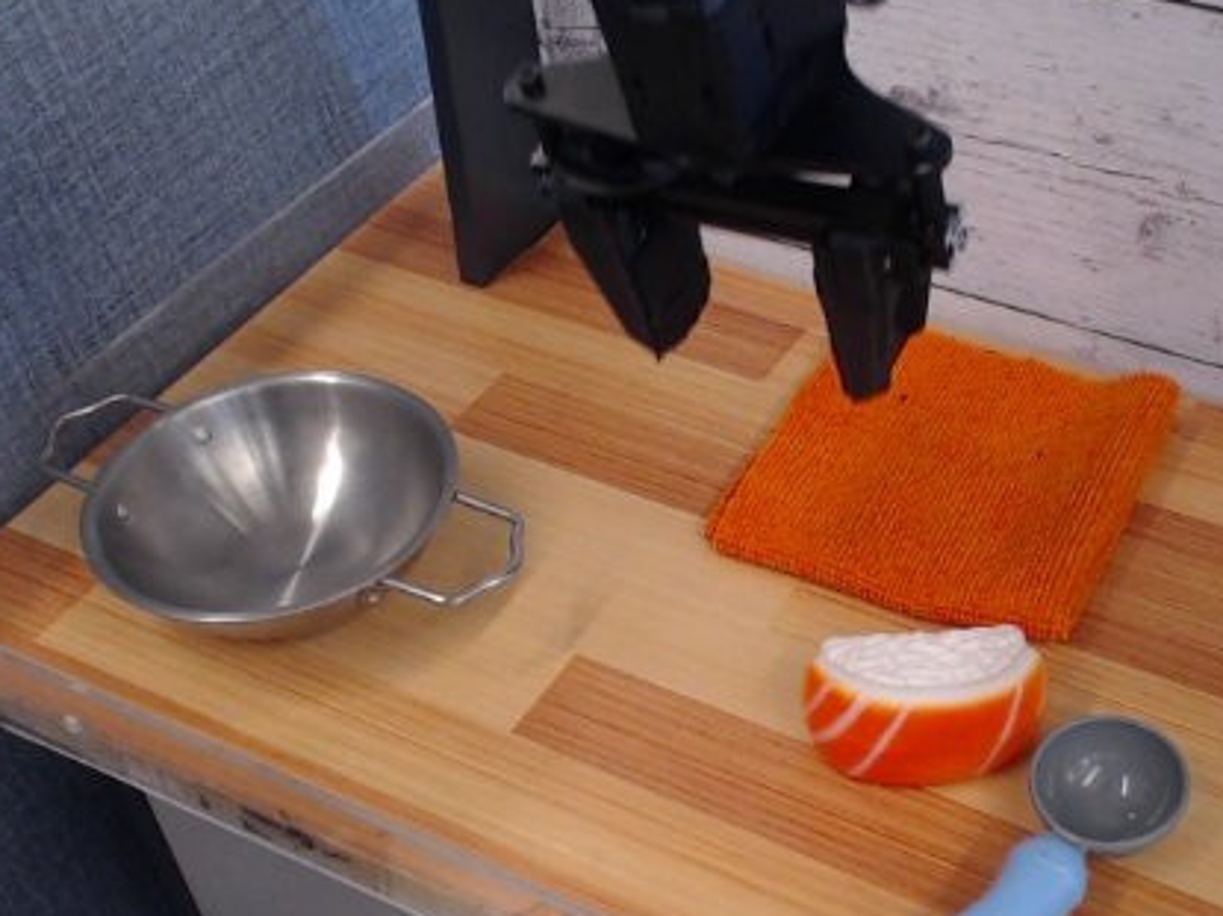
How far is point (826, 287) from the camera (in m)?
0.373
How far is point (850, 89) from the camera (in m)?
0.365
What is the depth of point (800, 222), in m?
0.375
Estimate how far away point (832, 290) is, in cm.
37.3
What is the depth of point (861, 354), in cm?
38.7
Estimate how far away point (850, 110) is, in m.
0.361
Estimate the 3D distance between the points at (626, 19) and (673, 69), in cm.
1.3
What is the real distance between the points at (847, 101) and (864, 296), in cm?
3.9
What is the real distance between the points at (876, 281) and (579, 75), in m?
0.082
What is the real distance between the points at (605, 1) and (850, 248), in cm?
6.9
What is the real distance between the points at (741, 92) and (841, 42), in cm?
4.0
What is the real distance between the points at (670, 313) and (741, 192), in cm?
4.8
